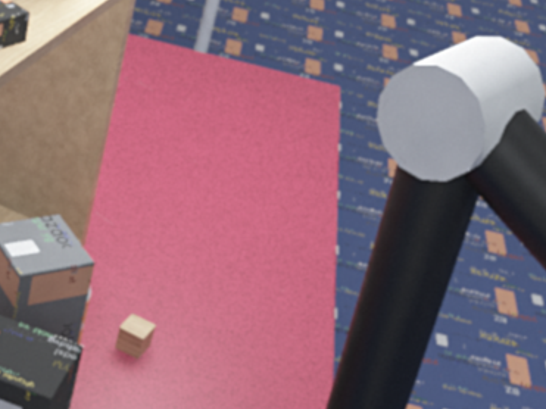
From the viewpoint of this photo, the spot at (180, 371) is 1.18 metres away.
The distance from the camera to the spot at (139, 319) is 1.19 metres.
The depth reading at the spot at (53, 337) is 0.82 metres.
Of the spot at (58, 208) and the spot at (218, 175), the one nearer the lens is the spot at (58, 208).
